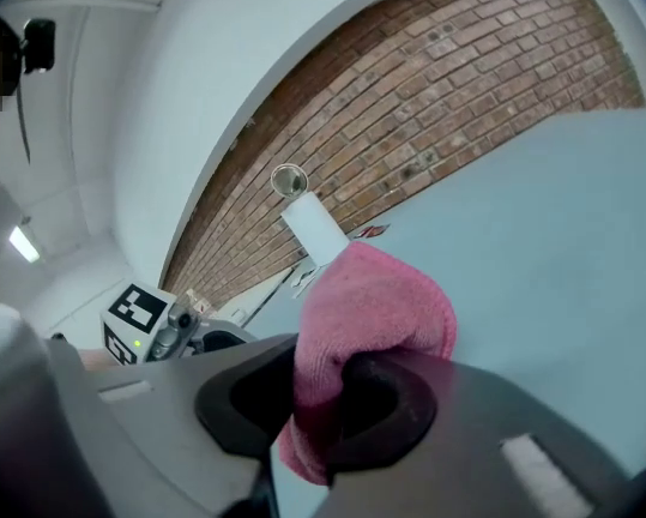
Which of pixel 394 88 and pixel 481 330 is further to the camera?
pixel 394 88

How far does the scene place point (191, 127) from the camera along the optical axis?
630mm

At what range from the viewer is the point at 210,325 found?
206 mm

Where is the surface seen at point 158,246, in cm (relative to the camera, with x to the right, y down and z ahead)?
(-157.8, -9.5, 137.9)

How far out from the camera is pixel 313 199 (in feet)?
1.742

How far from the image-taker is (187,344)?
0.561ft

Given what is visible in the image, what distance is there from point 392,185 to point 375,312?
0.646 meters

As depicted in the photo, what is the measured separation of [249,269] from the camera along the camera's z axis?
45.20 inches

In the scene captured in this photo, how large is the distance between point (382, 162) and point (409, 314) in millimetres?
647

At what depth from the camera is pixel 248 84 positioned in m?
0.461

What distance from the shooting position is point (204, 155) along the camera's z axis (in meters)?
0.682

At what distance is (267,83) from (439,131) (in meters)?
0.632

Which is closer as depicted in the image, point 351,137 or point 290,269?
point 351,137

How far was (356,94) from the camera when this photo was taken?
0.484 m

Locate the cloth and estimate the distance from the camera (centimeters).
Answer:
[380,301], 8.0 centimeters

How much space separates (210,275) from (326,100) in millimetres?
1520

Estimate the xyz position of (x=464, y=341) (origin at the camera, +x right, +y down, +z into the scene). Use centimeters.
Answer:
(12.4, 7.4, 13.0)

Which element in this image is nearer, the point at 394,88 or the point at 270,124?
the point at 394,88
